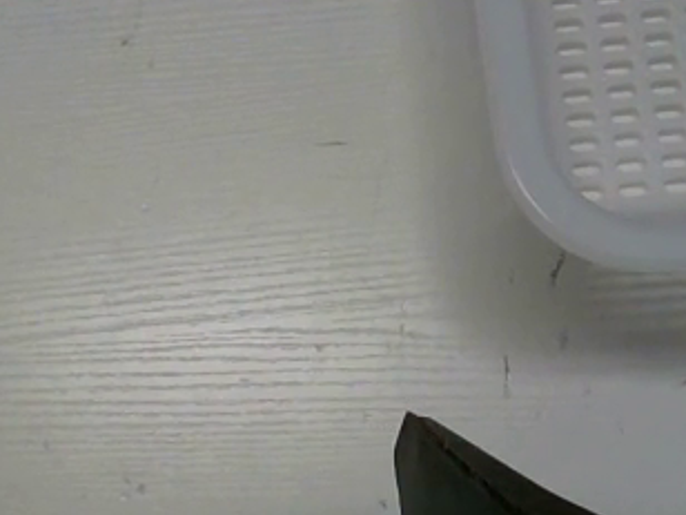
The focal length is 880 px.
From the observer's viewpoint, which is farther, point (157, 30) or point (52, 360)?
point (157, 30)

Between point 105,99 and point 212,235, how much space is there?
7.4 centimetres

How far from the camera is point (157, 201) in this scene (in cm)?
34.6

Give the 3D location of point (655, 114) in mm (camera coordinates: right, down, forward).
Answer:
(115, -52, 355)

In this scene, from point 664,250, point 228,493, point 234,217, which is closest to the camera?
point 664,250

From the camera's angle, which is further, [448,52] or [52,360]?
[448,52]

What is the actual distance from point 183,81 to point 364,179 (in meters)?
0.084

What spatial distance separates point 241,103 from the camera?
35.7 centimetres

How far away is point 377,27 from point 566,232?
0.519 feet

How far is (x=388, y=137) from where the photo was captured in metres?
0.354

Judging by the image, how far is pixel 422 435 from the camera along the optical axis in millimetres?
141

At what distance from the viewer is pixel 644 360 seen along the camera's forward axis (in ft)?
1.100

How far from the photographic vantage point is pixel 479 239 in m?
0.345

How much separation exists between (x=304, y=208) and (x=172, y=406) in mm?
93

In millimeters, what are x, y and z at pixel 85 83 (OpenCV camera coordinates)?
(-107, -72, 358)

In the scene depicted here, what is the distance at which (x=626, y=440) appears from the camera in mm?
328

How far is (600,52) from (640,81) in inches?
0.73

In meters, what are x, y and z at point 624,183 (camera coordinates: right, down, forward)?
(0.103, -0.026, 0.349)

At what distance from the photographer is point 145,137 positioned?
0.353 m

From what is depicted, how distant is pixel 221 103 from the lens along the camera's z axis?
14.03 inches

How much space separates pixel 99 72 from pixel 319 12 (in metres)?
0.093

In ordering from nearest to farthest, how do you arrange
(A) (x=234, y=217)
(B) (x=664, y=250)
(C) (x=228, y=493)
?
(B) (x=664, y=250) → (C) (x=228, y=493) → (A) (x=234, y=217)

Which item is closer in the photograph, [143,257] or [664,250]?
[664,250]
